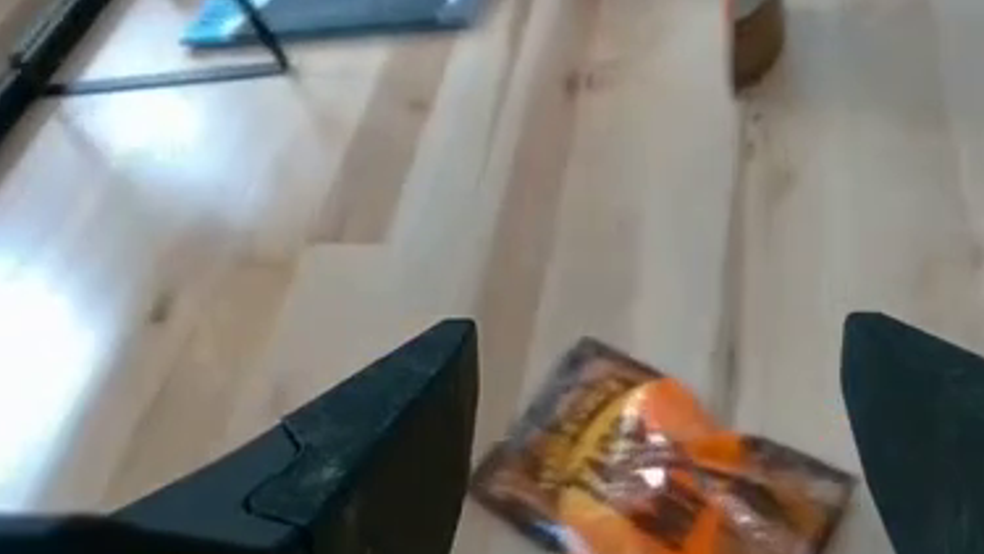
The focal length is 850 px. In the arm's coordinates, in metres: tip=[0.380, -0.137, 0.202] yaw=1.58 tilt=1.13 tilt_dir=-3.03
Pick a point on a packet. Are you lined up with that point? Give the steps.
Packet: pixel (686, 510)
Spot straight below the gripper: below the image
Gap right in the image ~ -0.012 m
Gap up in the image ~ 0.061 m
Image right, in the arm's axes = (cos(yaw), sin(yaw)) = (cos(1.58), sin(1.58)) = (-0.009, 1.000)
Image up, in the arm's axes = (-sin(yaw), cos(yaw)) = (-1.000, -0.009)
Move = gap right * image right + gap up * image up = -0.012 * (-0.009, 1.000) + 0.061 * (-1.000, -0.009) = (-0.061, -0.013) m
Target = tip + move = (0.380, -0.137) + (-0.061, -0.013) = (0.319, -0.150) m
Length of the move = sqrt((-0.061)**2 + (-0.013)**2) = 0.062 m
Lined up (within 0.02 m)? 0.062 >= 0.02, so no
